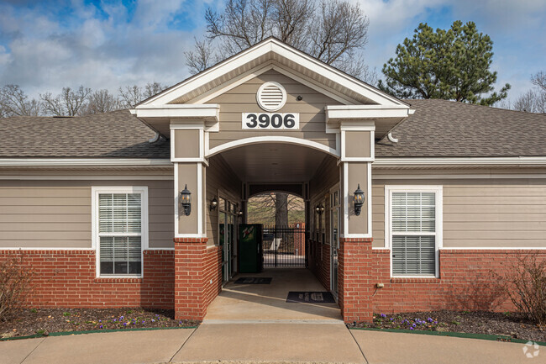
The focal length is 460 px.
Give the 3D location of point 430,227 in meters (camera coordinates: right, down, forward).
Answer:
(3.15, 0.91, 9.19)

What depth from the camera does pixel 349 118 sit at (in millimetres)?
8156

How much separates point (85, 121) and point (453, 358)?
420 inches

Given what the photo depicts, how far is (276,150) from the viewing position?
35.1 feet

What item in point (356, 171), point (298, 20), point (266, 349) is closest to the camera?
point (266, 349)

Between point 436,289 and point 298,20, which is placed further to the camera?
point 298,20

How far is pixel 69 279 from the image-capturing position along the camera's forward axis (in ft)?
30.5

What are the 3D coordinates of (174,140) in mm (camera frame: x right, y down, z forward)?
(-1789, -746, 8312)

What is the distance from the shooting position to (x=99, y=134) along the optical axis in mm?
11070

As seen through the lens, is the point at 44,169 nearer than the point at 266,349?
No

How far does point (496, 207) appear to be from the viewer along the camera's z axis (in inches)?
364

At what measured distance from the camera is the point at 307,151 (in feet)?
35.4

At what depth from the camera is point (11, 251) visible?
941 centimetres

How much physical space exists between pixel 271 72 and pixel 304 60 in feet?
2.29

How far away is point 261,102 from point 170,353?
14.9 feet

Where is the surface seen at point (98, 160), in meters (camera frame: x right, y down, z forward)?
(-3.51, -0.44, 9.23)

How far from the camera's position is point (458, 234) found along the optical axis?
916 cm

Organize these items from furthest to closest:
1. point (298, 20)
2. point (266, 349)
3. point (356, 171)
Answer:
1. point (298, 20)
2. point (356, 171)
3. point (266, 349)

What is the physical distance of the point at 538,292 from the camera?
8.00 metres

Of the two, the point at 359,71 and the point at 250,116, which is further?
the point at 359,71

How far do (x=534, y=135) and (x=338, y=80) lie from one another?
5.19 metres

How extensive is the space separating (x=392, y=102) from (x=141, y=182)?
5.19m

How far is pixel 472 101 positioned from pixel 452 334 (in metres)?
17.1
